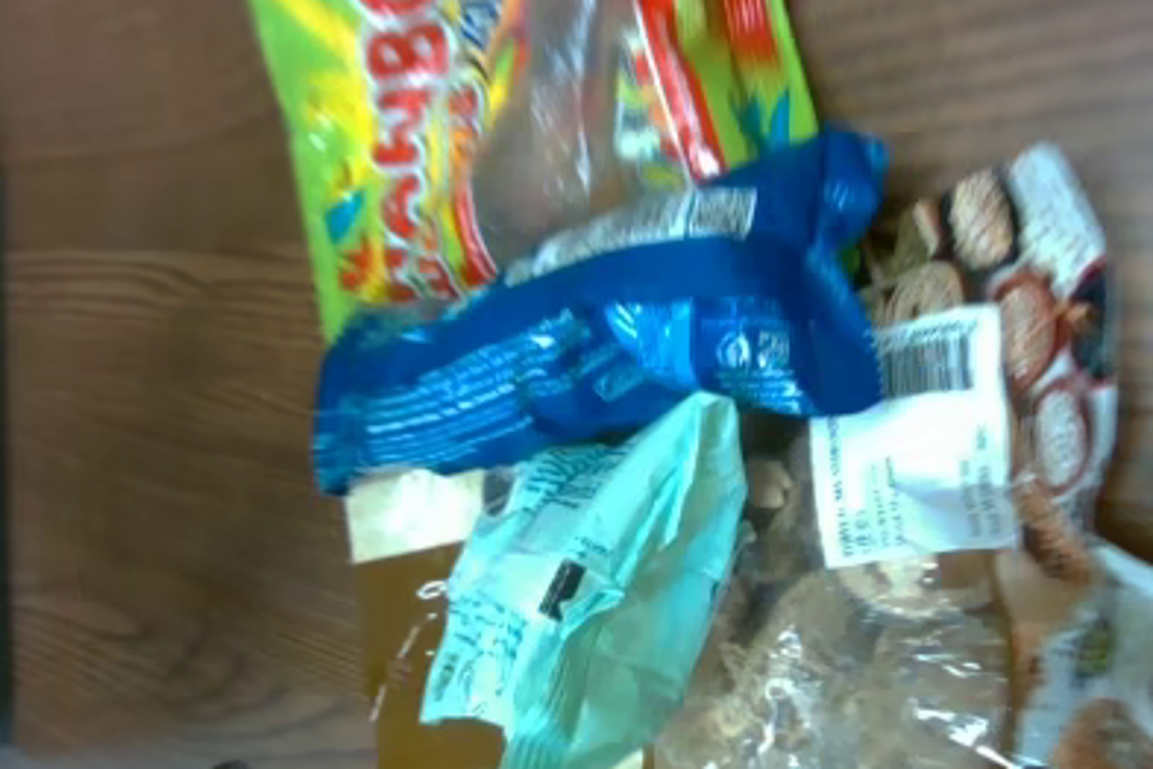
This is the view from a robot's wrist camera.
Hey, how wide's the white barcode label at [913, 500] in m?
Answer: approx. 0.038 m
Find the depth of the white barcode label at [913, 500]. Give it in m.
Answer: approx. 0.187 m
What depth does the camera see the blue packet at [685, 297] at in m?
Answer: approx. 0.180 m
